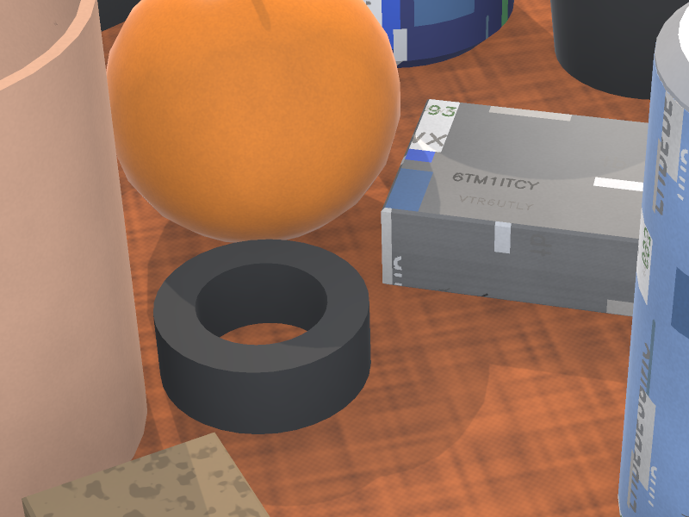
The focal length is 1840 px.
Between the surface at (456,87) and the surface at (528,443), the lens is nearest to the surface at (528,443).
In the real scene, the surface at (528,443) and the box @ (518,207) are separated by 2.6 inches, point to point.
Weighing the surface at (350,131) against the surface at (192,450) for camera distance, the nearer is the surface at (192,450).
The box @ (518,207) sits 18.3 inches from the camera.
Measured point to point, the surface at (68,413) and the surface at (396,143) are 6.6 inches apart.
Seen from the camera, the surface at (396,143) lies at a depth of 21.0 inches.
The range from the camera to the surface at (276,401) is 16.9 inches.
